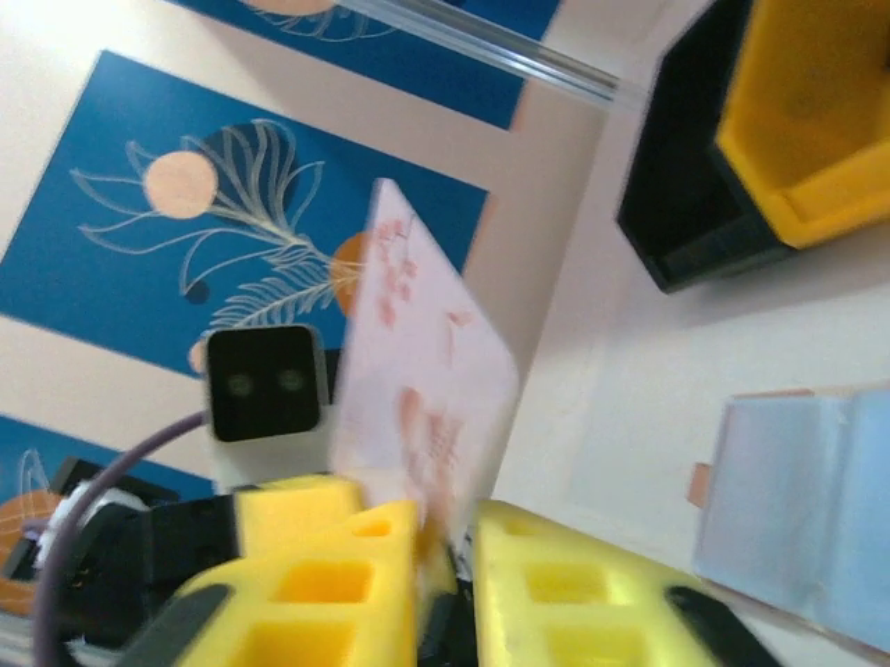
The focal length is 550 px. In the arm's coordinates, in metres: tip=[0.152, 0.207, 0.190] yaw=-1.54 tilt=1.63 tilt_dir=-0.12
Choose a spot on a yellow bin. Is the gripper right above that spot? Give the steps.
Yellow bin: pixel (804, 125)
Going straight down, the gripper lands at: (450, 528)
Error right in the picture ≈ 0.136 m
Error up in the picture ≈ 0.213 m
Picture right, in the arm's axes = (cos(yaw), sin(yaw)) = (cos(-1.54), sin(-1.54)) = (0.031, -1.000)
Picture up, in the arm's axes = (-sin(yaw), cos(yaw)) = (1.000, 0.031)
Move = error right · picture right + error up · picture up = 0.136 · (0.031, -1.000) + 0.213 · (1.000, 0.031) = (0.217, -0.129) m
Target = tip + move = (0.152, 0.207) + (0.217, -0.129) = (0.369, 0.078) m
Length of the move = √(0.217² + (-0.129)²) = 0.252 m
Lined up (within 0.02 m)? 0.252 ≥ 0.02, so no
